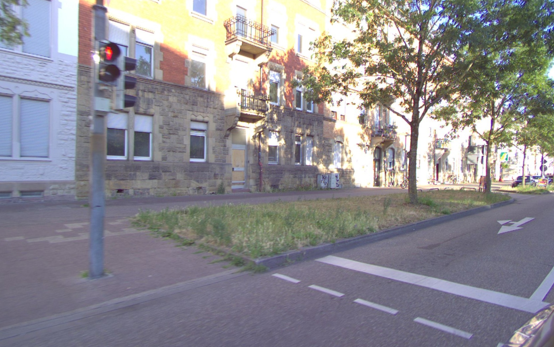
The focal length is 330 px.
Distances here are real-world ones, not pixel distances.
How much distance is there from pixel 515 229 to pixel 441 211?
277cm

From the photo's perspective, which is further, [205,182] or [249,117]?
[249,117]

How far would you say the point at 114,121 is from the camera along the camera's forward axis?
1328cm

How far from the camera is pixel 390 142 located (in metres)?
29.3

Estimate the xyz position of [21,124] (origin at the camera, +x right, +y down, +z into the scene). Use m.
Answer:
(-8.93, -1.65, 11.03)

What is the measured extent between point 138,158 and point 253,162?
6.51 metres

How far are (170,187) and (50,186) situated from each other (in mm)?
4700

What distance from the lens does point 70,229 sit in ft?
23.2

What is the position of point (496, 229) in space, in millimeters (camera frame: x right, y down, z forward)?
(5910, 1455, 9127)

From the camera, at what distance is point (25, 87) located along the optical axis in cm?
1096

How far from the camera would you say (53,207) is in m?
10.0

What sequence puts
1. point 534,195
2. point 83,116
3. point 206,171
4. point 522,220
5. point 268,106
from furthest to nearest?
point 534,195 > point 268,106 > point 206,171 > point 83,116 > point 522,220

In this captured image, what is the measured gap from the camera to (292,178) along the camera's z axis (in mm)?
20779

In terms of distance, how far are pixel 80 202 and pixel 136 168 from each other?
2850 millimetres

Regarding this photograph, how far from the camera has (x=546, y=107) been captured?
20.3 m

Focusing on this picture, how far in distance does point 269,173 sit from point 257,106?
3837 millimetres

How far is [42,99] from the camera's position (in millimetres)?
11434

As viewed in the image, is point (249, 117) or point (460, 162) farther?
point (460, 162)

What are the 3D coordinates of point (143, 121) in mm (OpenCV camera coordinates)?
(-5900, -2218, 14163)

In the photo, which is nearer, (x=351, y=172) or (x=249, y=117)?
(x=249, y=117)

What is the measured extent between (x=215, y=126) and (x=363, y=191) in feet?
35.5

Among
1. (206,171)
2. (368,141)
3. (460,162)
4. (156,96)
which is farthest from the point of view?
(460,162)

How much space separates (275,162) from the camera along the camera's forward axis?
794 inches
